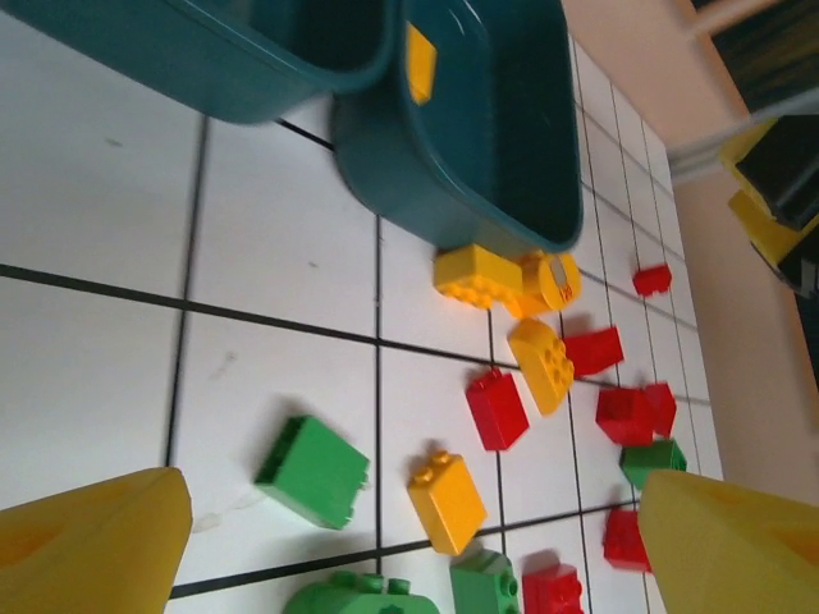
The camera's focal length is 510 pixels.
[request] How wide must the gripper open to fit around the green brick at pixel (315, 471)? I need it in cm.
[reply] 4.1cm
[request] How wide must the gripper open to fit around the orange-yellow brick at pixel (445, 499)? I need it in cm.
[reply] 3.5cm
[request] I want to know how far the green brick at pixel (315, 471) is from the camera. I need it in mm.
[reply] 202mm
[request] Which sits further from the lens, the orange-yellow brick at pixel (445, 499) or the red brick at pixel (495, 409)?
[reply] the red brick
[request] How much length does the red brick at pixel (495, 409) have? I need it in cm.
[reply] 4.7cm
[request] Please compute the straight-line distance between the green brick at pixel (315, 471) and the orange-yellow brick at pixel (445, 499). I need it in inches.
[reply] 3.2in
